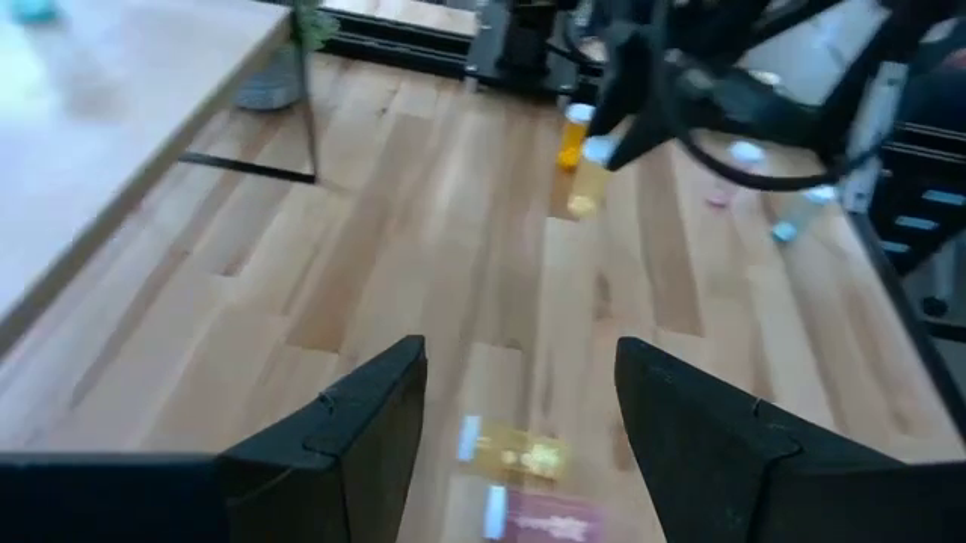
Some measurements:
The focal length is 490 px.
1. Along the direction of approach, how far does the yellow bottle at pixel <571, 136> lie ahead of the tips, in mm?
387 millimetres
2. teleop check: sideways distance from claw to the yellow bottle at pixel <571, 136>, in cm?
right: 7.0 centimetres
